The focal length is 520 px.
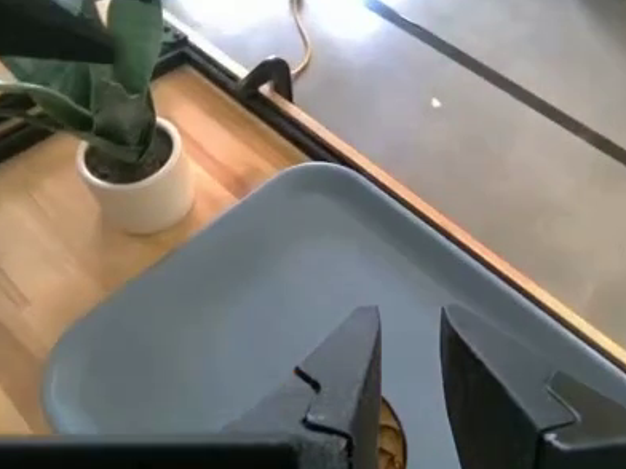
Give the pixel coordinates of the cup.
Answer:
(388, 437)

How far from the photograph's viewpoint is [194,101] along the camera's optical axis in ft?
2.121

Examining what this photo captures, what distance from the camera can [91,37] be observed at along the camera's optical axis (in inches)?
6.94

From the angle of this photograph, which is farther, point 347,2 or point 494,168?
point 347,2

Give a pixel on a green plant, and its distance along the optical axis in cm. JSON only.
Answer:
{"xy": [138, 173], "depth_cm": 49.9}

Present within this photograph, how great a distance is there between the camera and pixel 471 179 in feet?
5.539

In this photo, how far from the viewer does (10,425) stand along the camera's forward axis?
44.0 cm

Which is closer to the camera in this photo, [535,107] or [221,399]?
[221,399]

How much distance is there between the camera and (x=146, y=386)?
45.1 centimetres

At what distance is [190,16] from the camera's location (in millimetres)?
2218

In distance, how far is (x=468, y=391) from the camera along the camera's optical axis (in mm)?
83

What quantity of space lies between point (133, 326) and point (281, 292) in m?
0.134

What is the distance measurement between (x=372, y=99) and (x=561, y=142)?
0.703 metres

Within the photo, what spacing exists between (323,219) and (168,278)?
163mm

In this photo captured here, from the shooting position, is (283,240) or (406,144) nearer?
(283,240)

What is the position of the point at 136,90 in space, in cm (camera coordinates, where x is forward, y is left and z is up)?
(43.6, 14.1, 11.7)

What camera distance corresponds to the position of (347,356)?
7.8cm

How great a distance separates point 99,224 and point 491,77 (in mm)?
1812

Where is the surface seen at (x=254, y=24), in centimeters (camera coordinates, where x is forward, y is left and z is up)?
(219.6, 23.7, 87.6)
